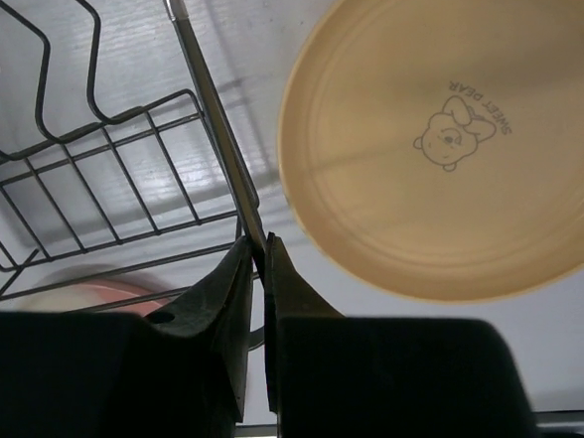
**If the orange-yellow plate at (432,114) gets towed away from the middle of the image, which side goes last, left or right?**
left

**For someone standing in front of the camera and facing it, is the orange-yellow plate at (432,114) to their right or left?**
left

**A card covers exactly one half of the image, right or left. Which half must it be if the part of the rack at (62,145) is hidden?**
left

